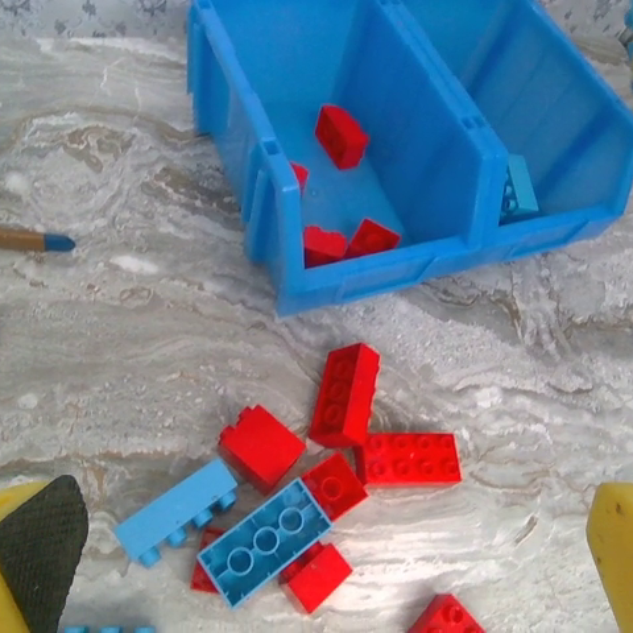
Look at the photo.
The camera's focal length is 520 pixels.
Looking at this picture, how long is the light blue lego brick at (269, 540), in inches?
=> 2.5 in
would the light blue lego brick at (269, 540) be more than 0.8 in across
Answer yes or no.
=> yes
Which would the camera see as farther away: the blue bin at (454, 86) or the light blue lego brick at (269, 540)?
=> the blue bin
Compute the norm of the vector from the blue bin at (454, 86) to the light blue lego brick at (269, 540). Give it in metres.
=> 0.320 m
